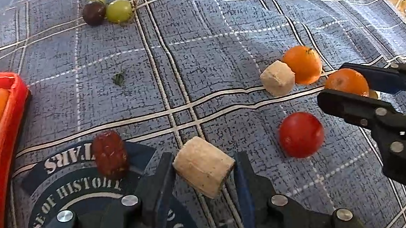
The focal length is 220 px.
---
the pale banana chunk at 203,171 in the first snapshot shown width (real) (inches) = 1.1
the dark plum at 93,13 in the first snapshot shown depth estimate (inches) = 7.8
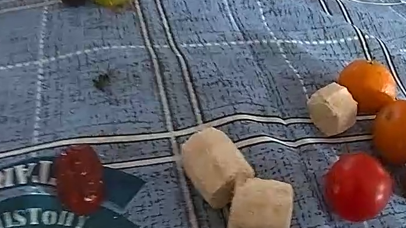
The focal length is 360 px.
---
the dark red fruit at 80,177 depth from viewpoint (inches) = 5.7
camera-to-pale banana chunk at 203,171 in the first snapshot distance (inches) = 4.1
